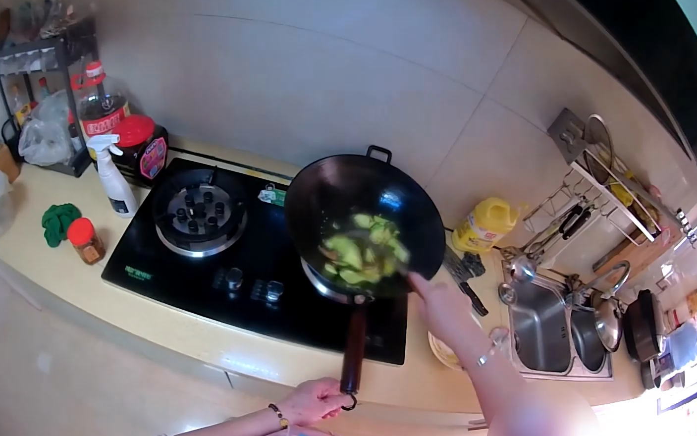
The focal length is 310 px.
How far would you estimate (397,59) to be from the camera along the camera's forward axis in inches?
23.69

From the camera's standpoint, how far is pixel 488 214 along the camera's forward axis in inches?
31.95

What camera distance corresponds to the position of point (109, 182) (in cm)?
55.9

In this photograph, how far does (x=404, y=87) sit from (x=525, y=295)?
1068mm

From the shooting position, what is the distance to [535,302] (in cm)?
113.4

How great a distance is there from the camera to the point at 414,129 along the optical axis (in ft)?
2.408

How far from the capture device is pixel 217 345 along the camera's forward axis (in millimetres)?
556

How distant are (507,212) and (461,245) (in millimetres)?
187

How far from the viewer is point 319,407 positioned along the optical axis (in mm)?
367

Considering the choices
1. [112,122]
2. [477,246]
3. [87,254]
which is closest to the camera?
[87,254]

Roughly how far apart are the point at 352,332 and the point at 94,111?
80.7cm

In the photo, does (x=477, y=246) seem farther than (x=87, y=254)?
Yes

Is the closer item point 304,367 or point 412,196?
point 304,367

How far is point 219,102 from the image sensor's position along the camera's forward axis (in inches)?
30.26

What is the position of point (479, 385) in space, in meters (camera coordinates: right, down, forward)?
(0.187, 0.225, 0.349)

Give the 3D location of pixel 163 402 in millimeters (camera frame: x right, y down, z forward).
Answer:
(-696, 692, 846)

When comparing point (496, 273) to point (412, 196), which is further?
point (496, 273)

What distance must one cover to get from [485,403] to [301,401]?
10.31 inches

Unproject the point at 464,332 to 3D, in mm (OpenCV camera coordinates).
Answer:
(165, 154, 381)

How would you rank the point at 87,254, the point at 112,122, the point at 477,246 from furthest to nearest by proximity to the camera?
the point at 477,246, the point at 112,122, the point at 87,254

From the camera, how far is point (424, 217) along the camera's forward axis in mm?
705

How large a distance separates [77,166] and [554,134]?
1328 mm

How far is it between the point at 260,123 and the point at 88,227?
1.768 feet
